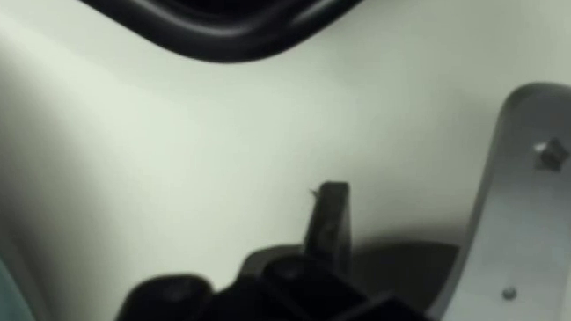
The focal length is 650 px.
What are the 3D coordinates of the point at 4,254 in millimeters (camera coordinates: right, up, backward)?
(-77, -26, -199)

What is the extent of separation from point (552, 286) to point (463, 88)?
0.087 meters

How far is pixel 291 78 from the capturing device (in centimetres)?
20.1

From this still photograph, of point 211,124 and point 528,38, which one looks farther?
point 211,124

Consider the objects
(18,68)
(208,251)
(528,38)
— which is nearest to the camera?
(528,38)

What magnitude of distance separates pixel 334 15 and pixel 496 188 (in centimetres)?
7.0

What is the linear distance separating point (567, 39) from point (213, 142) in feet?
0.380

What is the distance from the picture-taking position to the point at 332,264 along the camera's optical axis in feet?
0.414

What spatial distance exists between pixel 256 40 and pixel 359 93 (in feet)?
0.143

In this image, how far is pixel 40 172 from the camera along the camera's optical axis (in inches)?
8.84

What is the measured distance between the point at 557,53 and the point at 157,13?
117 millimetres

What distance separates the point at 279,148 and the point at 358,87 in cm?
3.3

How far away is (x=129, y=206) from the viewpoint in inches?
8.93

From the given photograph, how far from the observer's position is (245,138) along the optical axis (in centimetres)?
21.2

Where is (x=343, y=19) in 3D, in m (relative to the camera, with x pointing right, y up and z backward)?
(0.017, 0.042, -0.191)

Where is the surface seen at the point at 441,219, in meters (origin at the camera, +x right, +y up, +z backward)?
(0.053, -0.020, -0.216)

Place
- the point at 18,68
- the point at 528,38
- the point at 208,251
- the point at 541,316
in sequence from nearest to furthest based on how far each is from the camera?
the point at 541,316 → the point at 528,38 → the point at 18,68 → the point at 208,251

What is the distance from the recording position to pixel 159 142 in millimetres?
215

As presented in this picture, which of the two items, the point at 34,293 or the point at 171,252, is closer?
the point at 34,293

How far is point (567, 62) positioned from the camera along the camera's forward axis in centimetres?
18.8

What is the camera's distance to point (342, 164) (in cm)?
21.2

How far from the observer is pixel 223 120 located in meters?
0.210
